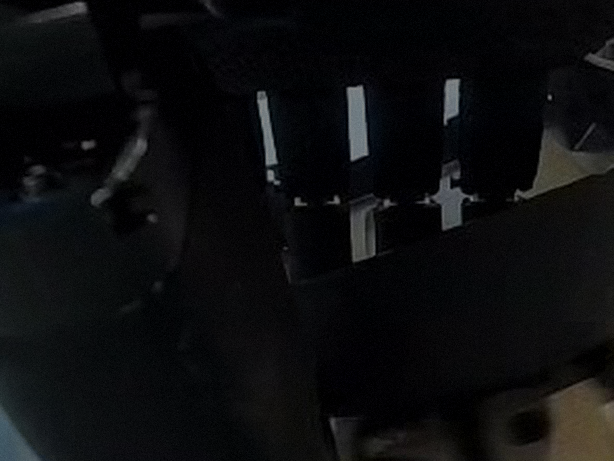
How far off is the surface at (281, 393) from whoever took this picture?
6.6 cm
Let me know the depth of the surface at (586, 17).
6.2 cm
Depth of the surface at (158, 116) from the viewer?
5.6 cm
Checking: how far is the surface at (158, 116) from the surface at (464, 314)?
6.4 cm
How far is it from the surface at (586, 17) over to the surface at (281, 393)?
4.8 cm
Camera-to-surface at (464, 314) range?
10.1 cm
